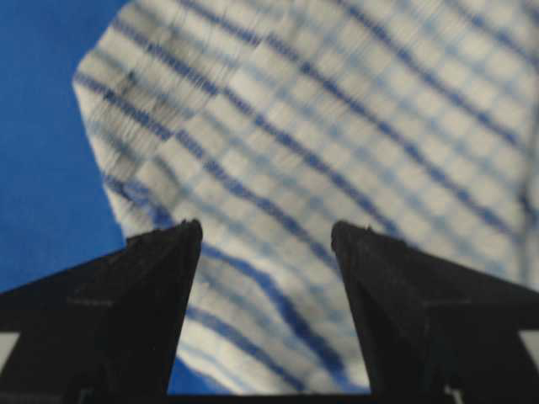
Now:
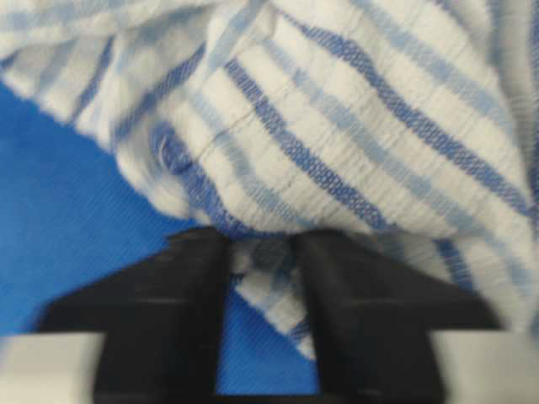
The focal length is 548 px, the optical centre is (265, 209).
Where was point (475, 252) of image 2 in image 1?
out of view
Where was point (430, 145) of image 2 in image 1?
out of view
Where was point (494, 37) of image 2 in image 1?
out of view
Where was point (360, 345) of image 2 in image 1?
on the gripper
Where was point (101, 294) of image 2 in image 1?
on the gripper
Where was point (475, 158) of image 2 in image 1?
out of view
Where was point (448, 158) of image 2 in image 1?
out of view
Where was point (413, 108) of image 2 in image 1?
out of view
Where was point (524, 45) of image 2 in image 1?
out of view
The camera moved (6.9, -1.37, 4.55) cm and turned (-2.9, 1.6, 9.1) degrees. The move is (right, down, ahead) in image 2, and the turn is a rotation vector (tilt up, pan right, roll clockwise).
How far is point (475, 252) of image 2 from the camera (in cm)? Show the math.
Match in image 1: out of view, so can't triangulate
Depth by eye ≈ 13.1 cm
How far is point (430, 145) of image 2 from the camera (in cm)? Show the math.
Match in image 1: out of view, so can't triangulate
Depth by eye ≈ 12.3 cm
